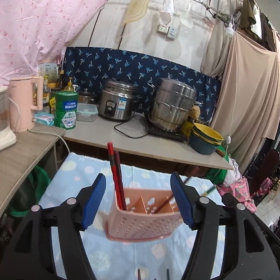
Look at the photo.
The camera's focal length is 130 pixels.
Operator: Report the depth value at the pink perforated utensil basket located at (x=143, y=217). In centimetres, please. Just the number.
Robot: 20.7
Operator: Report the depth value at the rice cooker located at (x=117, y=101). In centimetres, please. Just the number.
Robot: 80.5
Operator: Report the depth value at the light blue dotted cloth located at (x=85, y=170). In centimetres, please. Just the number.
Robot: 43.6
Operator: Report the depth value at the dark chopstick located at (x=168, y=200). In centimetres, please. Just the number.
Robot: 28.0
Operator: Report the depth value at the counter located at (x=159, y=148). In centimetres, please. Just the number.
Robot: 70.7
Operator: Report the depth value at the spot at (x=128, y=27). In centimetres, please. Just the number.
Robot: 86.6
